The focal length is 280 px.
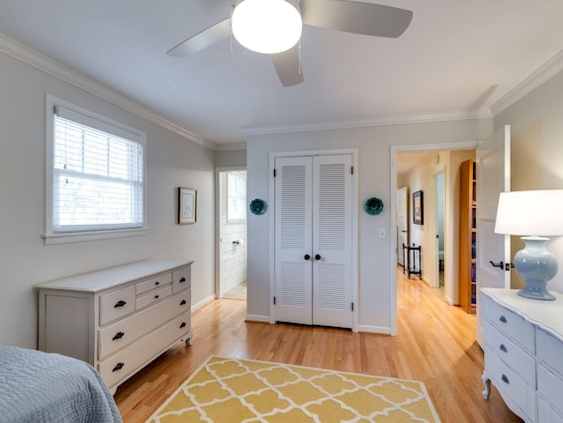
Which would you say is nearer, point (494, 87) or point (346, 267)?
point (494, 87)

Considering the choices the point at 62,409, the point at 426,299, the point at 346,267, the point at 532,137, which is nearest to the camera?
the point at 62,409

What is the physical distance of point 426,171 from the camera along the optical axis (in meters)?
5.38

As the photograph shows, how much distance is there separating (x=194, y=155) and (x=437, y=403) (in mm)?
3642

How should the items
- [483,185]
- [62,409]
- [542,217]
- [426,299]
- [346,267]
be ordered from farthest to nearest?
[426,299]
[346,267]
[483,185]
[542,217]
[62,409]

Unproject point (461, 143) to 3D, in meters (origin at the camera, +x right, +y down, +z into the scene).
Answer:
(1.89, -0.72, 2.98)

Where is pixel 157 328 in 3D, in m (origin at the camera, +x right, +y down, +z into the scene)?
(-1.06, 1.00, 2.40)

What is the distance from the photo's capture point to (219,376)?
7.49 ft

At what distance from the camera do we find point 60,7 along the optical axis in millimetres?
1479

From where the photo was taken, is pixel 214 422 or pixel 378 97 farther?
pixel 378 97

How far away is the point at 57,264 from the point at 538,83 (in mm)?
3893

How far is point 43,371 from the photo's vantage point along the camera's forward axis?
3.88 ft

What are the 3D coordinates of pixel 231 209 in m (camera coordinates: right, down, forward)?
(-0.90, -0.03, 4.98)

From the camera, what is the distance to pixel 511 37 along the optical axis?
174 cm

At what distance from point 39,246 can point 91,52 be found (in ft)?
4.52

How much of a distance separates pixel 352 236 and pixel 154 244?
2.22m

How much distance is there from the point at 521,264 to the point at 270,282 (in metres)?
2.41

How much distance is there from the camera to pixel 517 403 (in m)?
1.65

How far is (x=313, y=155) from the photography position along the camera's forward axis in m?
3.32

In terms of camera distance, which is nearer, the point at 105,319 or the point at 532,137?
the point at 105,319

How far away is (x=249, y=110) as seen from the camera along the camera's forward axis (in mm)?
2958

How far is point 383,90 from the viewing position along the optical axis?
247 centimetres

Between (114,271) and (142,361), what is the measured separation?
29.6 inches
